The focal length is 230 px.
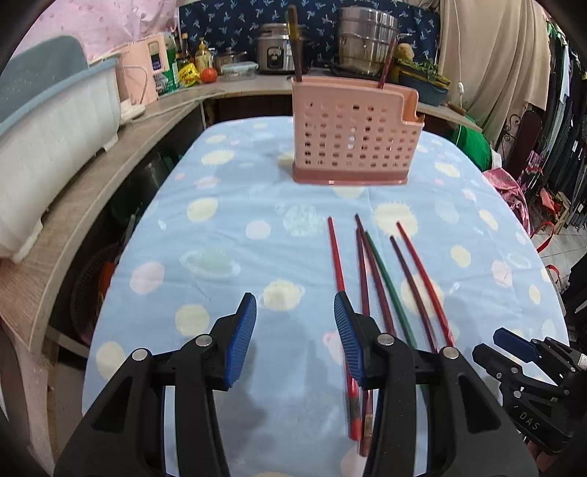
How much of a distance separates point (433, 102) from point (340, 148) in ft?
2.606

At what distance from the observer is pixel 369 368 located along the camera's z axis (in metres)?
0.066

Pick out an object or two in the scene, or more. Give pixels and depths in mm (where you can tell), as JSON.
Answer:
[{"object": "blue dotted tablecloth", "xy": [226, 226], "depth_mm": 265}, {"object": "pink kettle", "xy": [142, 74], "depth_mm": 438}, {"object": "rice cooker", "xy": [274, 55], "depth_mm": 715}, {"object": "steel pot", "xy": [367, 40]}, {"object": "pink perforated utensil holder", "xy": [353, 146], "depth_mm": 279}]

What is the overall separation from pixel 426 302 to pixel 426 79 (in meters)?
0.859

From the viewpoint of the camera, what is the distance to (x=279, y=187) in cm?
31.3

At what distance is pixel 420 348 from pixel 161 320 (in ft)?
0.822

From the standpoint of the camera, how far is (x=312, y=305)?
0.203 meters

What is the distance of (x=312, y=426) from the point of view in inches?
5.14

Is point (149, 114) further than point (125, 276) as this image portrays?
Yes

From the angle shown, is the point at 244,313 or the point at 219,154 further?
the point at 219,154

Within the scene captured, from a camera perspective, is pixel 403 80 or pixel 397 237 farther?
pixel 403 80

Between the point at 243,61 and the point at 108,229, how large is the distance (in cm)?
98.5

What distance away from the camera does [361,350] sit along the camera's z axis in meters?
0.073

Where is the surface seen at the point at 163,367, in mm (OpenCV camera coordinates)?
(-49, 48, 64)

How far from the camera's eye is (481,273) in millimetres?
215

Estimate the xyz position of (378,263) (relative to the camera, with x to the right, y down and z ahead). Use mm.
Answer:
(91, 27, 231)

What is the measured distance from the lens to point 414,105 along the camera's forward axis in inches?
10.37

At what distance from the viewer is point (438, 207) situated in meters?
0.290
